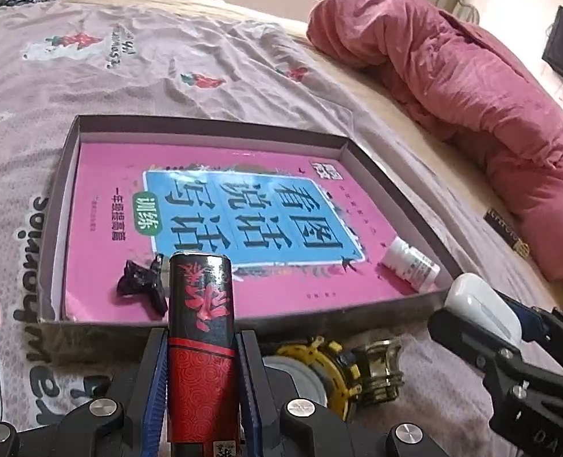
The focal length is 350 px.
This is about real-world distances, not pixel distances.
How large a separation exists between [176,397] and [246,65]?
2.068 feet

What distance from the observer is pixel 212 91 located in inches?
18.70

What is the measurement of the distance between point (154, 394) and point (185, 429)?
0.020 metres

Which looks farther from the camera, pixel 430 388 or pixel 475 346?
pixel 430 388

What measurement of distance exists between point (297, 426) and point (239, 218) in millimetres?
210

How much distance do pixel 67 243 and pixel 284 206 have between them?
0.591 ft

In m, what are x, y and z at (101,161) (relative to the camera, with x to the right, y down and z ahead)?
(-0.153, -0.061, 0.275)

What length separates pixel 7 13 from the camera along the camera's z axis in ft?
1.765

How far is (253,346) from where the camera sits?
4.18 inches

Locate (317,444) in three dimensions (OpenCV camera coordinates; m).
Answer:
(0.010, 0.046, 0.067)

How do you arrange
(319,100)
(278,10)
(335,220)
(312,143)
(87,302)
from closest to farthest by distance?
(87,302), (335,220), (312,143), (319,100), (278,10)

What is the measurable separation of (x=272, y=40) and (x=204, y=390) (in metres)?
0.840

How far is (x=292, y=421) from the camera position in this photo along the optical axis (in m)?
0.074

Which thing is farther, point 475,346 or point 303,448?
point 475,346

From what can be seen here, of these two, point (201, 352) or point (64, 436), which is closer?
point (64, 436)

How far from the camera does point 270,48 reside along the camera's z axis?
76.8 centimetres

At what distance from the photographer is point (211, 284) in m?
0.119

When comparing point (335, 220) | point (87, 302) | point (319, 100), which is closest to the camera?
point (87, 302)

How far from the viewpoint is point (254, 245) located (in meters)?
0.257

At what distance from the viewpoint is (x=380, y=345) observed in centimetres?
19.8

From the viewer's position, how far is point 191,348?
4.16 inches

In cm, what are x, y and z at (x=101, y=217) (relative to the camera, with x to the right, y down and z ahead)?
(-12.6, -0.9, 22.6)

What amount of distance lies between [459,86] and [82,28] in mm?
807
